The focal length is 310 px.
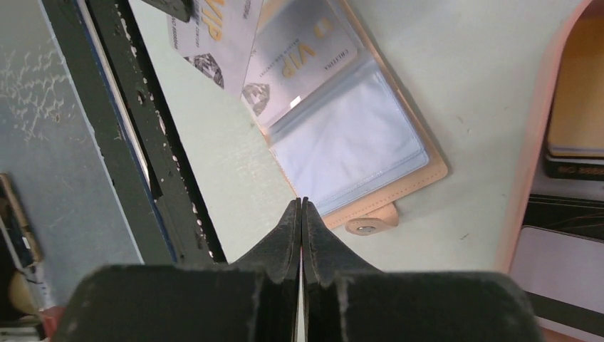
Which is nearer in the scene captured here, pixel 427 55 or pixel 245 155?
pixel 427 55

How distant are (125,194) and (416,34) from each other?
1.103 ft

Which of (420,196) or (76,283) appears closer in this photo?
(420,196)

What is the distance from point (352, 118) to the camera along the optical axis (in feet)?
0.633

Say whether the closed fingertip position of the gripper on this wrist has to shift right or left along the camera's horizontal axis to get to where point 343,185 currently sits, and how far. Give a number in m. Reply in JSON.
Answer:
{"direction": "right", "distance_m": 0.028}

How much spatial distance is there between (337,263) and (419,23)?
153 mm

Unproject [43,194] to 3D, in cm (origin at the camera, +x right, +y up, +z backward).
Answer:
(-40.2, -3.6, -46.6)

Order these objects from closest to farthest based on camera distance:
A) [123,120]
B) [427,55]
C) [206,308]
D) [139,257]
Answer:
[206,308], [427,55], [123,120], [139,257]

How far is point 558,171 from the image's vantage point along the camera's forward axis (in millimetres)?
142

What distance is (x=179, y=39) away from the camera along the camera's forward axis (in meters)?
0.175

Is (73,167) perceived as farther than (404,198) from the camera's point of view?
Yes

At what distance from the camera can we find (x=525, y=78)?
154 mm

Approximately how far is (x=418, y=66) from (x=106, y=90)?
316 mm

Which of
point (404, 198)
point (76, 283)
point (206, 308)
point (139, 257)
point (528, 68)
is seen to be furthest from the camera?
point (76, 283)

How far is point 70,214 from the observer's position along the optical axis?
17.05 inches

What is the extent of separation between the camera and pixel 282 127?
219mm

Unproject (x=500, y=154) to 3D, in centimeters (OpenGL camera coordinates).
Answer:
(10.7, 0.9, -16.6)

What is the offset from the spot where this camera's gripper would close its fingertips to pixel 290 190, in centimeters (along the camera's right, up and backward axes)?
(-1.0, 0.2, -9.1)

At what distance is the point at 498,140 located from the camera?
0.541 ft

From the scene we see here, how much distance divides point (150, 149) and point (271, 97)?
170mm

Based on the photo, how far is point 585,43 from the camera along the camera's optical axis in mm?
129

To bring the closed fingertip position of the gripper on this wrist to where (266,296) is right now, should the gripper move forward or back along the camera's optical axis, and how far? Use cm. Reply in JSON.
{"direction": "back", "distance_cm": 11.1}

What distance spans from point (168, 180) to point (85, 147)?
5.92 inches

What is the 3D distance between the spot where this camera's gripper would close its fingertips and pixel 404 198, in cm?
8.2

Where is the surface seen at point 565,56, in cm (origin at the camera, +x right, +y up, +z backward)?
(11.3, 5.0, -13.2)

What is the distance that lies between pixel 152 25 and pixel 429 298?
0.326 meters

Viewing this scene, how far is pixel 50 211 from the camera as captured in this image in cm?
46.5
